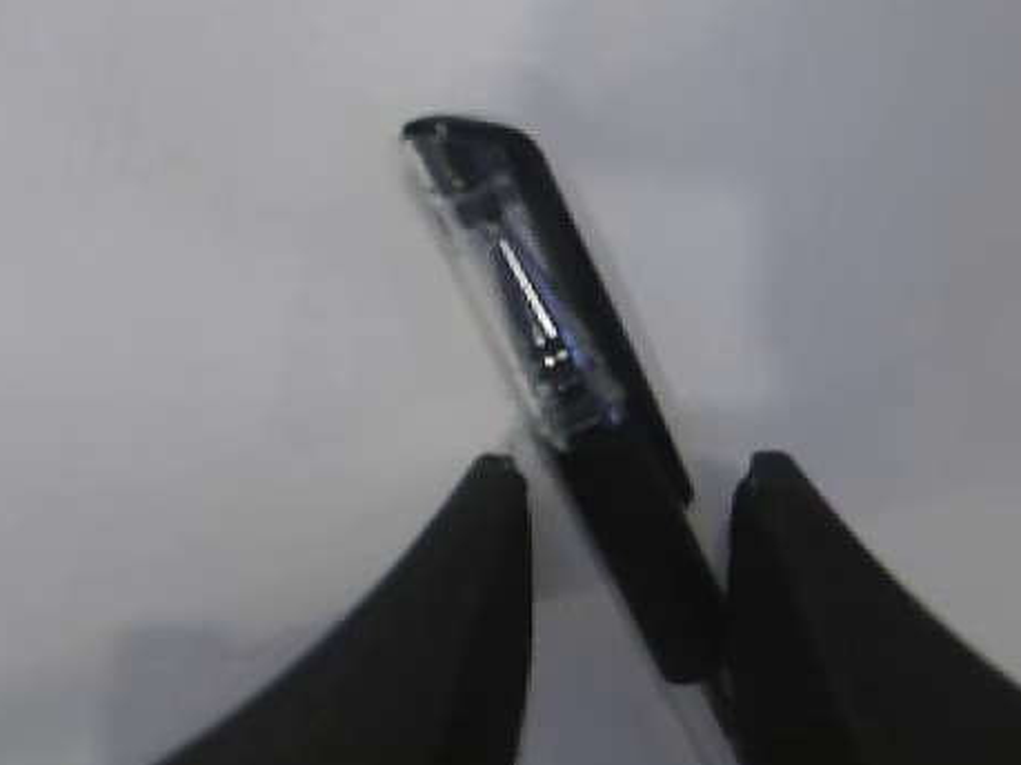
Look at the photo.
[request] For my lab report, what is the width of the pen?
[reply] Around 15 mm
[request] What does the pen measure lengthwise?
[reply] Around 69 mm
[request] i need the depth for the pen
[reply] Around 119 mm
